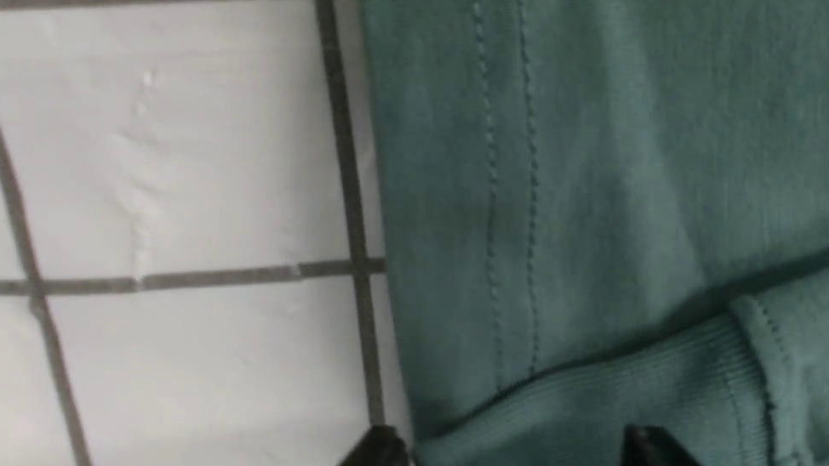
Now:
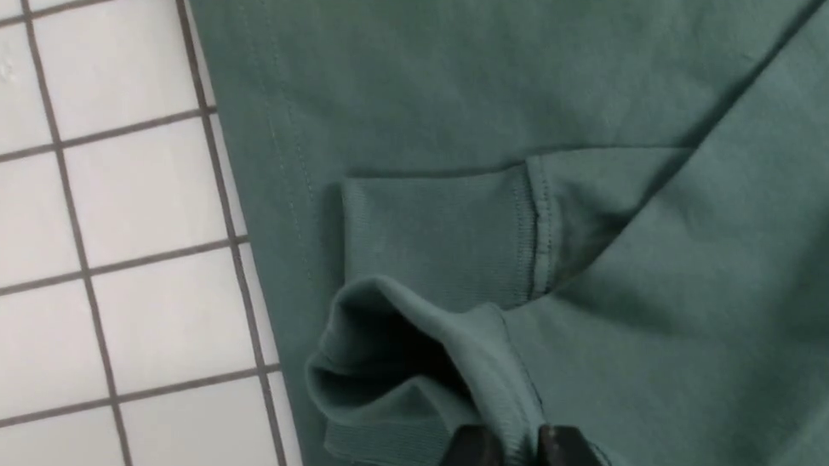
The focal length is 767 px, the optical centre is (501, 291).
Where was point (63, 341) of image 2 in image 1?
out of view
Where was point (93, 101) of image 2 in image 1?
out of view
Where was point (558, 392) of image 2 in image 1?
out of view
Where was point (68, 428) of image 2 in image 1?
out of view
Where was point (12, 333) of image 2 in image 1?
out of view
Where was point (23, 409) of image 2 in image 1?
out of view
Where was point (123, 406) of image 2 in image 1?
out of view
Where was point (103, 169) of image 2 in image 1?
out of view
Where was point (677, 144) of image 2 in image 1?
out of view
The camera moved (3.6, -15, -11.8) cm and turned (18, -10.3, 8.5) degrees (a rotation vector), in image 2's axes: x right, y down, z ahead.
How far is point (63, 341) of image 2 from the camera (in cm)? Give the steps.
Match in image 1: out of view, so can't triangulate
Estimated depth ≈ 24.0 cm
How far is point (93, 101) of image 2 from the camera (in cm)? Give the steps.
Match in image 1: out of view, so can't triangulate
Estimated depth ≈ 23.6 cm
